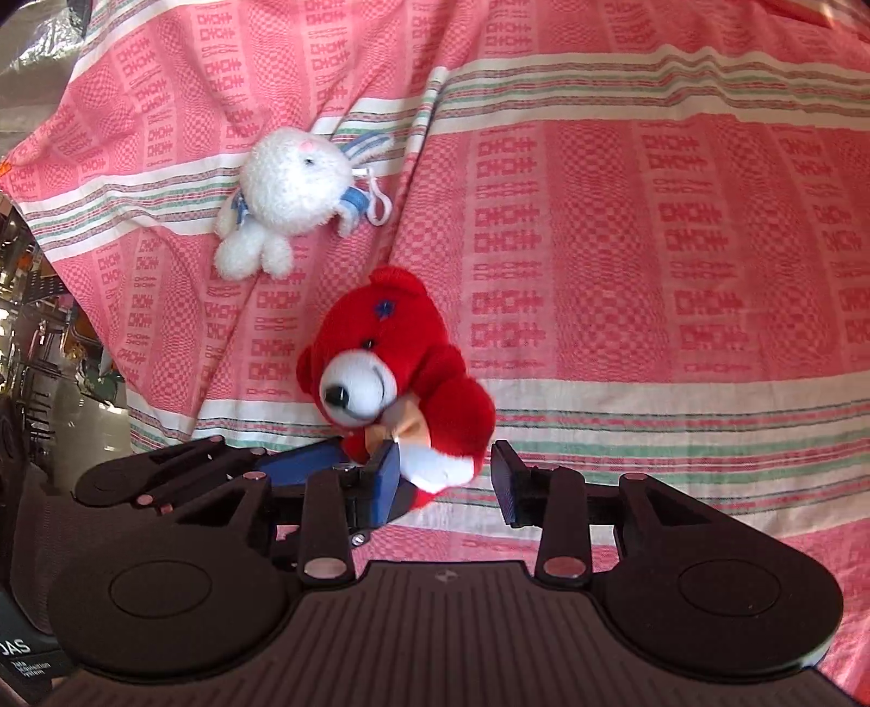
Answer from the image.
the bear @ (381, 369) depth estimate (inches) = 6.3
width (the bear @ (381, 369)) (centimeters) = 6.0
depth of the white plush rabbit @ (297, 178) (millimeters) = 228
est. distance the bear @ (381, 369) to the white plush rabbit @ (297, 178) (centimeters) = 15.2
